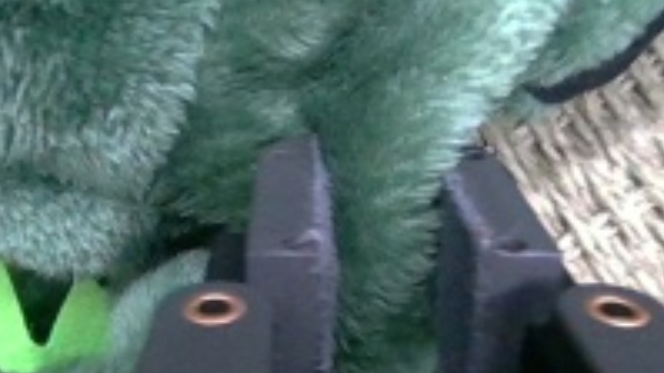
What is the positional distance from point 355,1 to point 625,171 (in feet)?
0.32

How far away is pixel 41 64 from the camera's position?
9.2 centimetres

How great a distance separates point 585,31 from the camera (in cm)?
10.4

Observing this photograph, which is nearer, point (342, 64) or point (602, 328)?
point (602, 328)

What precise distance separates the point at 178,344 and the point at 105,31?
0.148 ft

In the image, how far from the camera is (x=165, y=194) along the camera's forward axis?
109 millimetres

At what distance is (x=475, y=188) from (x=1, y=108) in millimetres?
62

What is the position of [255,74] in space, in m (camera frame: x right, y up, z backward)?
(-0.011, 0.016, -0.101)

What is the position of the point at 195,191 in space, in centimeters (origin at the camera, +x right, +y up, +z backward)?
(-2.1, -0.1, -10.8)

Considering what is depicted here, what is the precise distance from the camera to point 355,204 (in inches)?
3.85

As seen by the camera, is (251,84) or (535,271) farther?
(251,84)

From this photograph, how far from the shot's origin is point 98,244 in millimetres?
106

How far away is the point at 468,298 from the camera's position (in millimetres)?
80

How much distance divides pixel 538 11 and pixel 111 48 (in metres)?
0.06

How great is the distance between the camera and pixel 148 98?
95mm

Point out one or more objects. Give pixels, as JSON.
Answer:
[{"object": "bright green tag", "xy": [8, 334]}]

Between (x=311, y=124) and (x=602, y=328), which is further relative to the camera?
(x=311, y=124)

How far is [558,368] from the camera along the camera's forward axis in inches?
2.77
